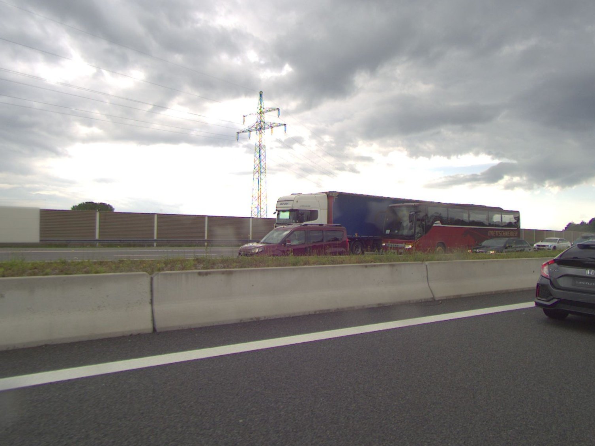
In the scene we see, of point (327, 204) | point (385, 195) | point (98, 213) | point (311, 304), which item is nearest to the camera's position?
point (311, 304)

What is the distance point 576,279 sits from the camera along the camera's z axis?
498 centimetres

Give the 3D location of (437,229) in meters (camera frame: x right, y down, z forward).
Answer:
(8.73, 0.40, 25.05)

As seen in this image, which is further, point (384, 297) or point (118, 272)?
point (384, 297)

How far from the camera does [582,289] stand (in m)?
4.91

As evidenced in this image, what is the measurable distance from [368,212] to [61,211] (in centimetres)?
2470

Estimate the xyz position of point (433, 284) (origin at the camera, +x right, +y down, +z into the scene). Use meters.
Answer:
(3.00, 1.32, 8.87)

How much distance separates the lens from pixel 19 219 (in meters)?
29.2

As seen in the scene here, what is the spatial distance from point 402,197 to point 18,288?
26.4m

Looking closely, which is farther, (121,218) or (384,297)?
(121,218)

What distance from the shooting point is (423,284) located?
8707 mm

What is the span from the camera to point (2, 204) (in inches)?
1126

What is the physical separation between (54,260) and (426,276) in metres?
8.11

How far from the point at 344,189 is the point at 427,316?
18.9 m

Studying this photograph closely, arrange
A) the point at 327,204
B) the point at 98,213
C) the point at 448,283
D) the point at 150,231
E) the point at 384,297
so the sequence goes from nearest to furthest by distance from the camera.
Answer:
the point at 384,297, the point at 448,283, the point at 327,204, the point at 98,213, the point at 150,231

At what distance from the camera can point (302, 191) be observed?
963 inches

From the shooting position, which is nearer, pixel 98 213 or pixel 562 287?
pixel 562 287

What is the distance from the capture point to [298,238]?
586 inches

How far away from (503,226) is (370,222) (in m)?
10.2

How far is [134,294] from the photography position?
17.4 feet

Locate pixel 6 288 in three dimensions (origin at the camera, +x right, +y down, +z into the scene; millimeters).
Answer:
(-3517, 761, 4434)

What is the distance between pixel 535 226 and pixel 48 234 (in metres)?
80.7

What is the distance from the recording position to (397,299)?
8.08 metres
